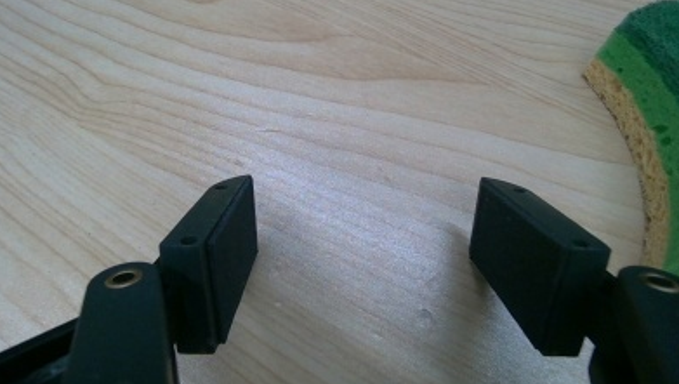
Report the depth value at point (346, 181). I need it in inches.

4.6 in, roughly.

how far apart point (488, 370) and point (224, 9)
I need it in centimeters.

Around 16.0 cm.

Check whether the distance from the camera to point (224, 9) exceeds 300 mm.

no

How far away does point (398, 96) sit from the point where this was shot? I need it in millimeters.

Around 135 mm.

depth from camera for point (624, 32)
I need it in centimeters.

Around 12.2 cm.

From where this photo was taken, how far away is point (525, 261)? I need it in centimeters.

7.4 cm from the camera.

